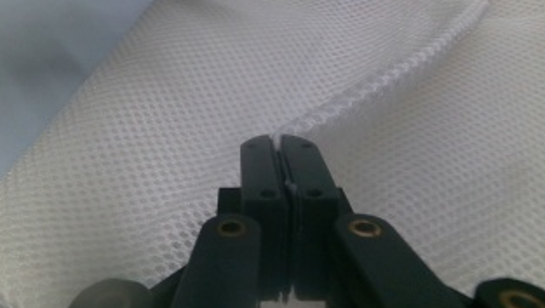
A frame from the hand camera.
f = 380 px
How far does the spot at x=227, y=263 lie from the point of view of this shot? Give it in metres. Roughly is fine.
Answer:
Approximately 0.06 metres.
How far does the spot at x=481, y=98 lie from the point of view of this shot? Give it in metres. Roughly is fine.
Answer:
Approximately 0.20 metres.
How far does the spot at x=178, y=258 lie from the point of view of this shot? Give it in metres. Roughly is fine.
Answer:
Approximately 0.12 metres.
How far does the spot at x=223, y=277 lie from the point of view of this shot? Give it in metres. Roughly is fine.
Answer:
Approximately 0.06 metres.
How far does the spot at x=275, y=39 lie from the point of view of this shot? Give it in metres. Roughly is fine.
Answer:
Approximately 0.21 metres.
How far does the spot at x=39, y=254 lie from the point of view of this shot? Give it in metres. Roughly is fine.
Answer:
Approximately 0.12 metres.
